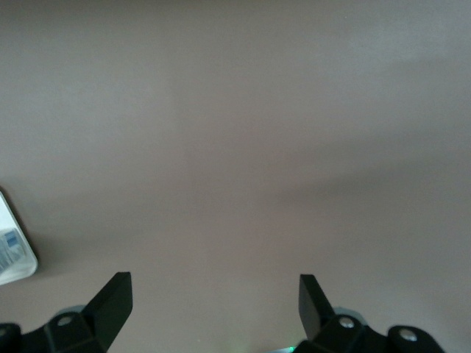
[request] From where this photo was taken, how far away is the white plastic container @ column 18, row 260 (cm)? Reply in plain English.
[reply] 59.5 cm, roughly.
